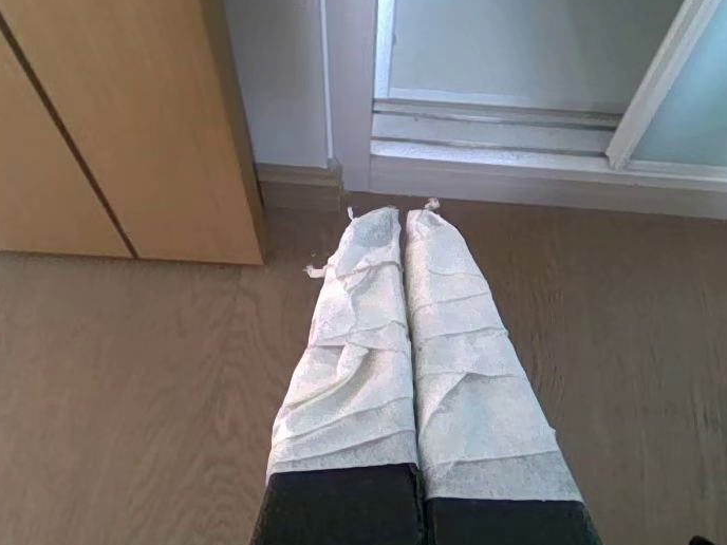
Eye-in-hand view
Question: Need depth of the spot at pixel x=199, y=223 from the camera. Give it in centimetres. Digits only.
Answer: 75.3

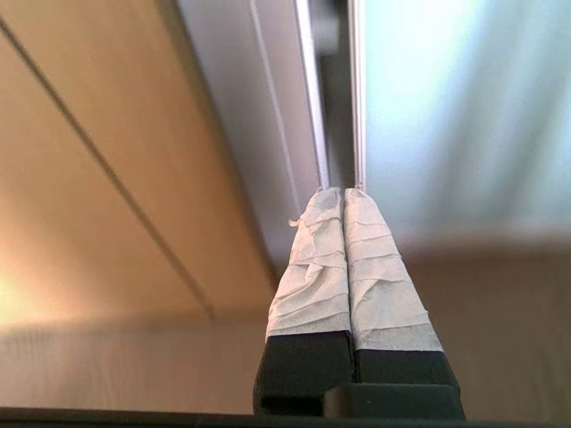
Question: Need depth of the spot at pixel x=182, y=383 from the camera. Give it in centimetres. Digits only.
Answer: 83.8

